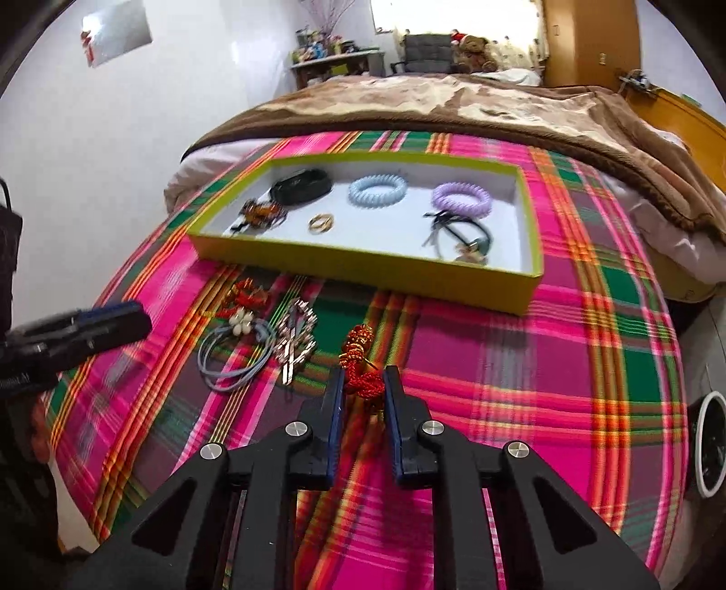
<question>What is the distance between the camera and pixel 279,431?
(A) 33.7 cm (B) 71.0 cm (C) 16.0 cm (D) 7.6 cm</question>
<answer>D</answer>
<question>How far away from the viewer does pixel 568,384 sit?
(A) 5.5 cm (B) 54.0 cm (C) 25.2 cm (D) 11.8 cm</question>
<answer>D</answer>
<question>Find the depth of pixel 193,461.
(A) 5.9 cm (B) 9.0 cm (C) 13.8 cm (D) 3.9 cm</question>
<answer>A</answer>
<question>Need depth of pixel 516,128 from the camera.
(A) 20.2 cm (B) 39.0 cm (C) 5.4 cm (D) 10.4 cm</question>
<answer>B</answer>
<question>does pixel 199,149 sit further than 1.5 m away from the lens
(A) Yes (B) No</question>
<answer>B</answer>
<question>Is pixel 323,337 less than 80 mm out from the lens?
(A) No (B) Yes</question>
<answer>A</answer>
